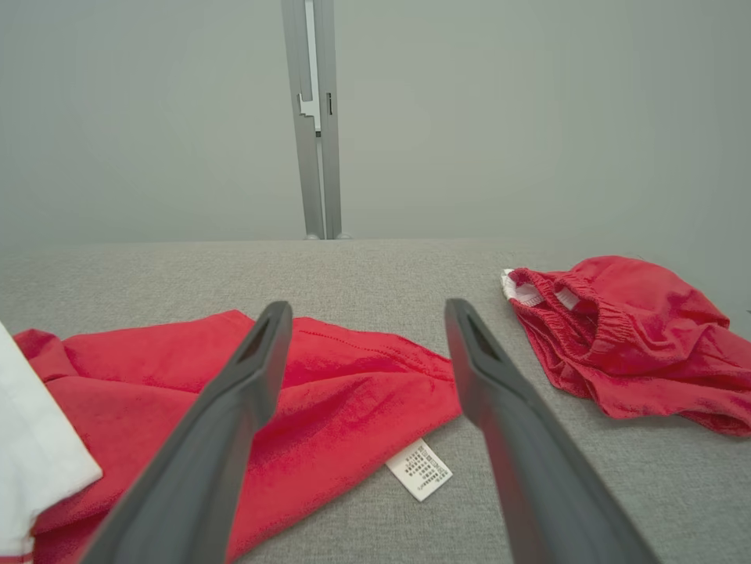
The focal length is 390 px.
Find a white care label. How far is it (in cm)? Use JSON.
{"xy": [422, 472], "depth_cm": 21.4}
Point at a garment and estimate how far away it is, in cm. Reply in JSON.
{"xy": [637, 347], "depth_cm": 23.7}
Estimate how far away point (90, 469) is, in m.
0.185
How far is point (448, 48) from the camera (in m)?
0.630
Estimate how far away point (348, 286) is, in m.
0.373
